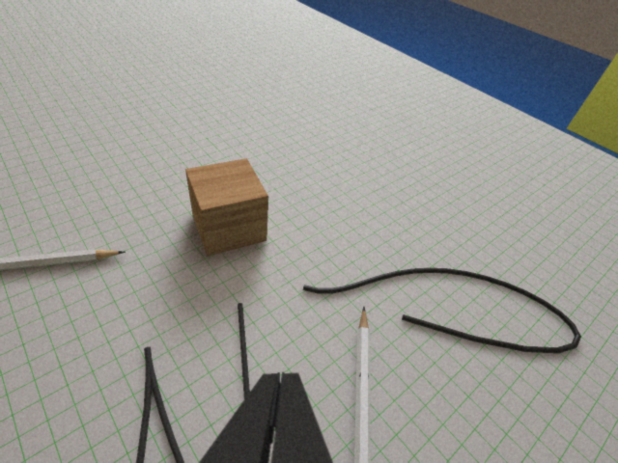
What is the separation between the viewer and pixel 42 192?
0.30 meters

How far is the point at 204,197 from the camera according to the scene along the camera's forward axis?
245 millimetres

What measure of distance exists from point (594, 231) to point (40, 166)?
0.49m

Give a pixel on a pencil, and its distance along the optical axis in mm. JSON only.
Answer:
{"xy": [363, 394], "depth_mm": 204}

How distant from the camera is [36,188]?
0.977 ft

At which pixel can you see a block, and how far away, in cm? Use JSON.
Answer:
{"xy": [228, 205], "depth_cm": 24.3}

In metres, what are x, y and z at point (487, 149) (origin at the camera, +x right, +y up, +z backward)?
(0.201, 0.093, -0.418)

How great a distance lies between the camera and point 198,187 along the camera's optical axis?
0.25 m

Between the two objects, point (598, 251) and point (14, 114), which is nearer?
point (598, 251)

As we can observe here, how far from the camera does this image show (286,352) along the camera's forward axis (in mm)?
224

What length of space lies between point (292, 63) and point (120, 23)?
0.27m

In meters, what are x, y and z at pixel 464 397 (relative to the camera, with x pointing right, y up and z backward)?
(0.091, -0.097, -0.217)

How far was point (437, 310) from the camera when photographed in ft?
0.85

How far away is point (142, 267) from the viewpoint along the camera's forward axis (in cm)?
25.6

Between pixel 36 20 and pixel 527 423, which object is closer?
pixel 527 423

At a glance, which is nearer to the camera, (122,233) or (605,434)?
(605,434)

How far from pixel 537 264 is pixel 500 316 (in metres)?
0.07

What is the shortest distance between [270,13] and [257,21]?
54mm

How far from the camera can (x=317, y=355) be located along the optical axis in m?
0.23
